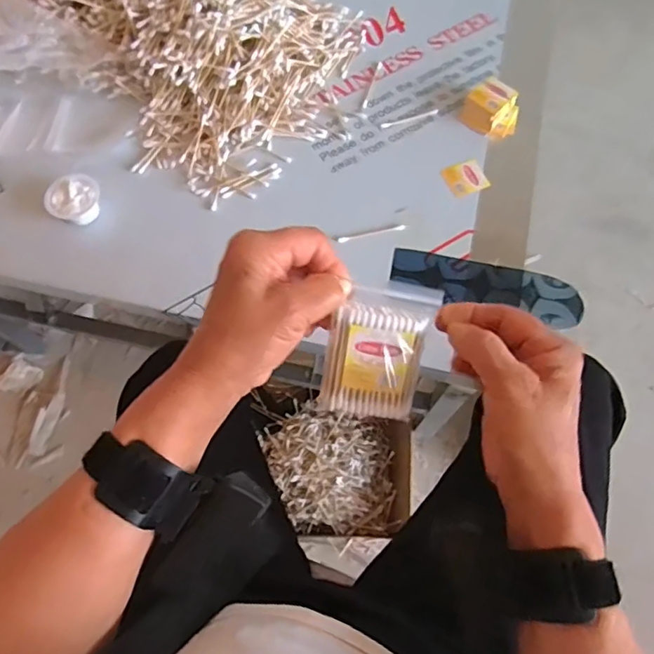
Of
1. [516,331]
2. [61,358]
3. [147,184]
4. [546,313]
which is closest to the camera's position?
[516,331]

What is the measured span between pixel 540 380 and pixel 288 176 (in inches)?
15.42

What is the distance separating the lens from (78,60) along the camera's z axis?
2.026 feet

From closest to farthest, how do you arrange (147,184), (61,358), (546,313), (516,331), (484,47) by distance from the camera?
1. (516,331)
2. (546,313)
3. (147,184)
4. (484,47)
5. (61,358)

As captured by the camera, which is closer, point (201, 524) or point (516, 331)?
point (201, 524)

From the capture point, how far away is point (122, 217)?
598 millimetres

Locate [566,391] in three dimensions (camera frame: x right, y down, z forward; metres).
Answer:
(0.134, 0.036, 0.303)

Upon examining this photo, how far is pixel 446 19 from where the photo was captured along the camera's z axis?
0.687 metres

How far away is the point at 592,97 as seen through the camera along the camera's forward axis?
134.9 centimetres

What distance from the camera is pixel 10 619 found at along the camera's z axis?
254 mm

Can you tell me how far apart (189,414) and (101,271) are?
369 millimetres

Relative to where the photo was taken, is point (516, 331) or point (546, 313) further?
point (546, 313)

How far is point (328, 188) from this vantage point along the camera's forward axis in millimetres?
601

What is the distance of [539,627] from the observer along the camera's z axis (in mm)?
284

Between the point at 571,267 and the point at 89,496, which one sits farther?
the point at 571,267

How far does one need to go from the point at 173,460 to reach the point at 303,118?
456 mm

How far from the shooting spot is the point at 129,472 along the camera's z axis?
0.280 m

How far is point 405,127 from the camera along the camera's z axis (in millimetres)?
625

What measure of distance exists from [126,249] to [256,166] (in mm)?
170

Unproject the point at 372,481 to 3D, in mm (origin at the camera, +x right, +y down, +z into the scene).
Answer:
(73, 251, 884)

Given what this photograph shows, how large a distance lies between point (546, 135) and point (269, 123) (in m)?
1.050

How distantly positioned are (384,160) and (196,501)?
44.2 centimetres

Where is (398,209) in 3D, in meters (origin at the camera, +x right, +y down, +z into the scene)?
(0.077, -0.127, 0.588)
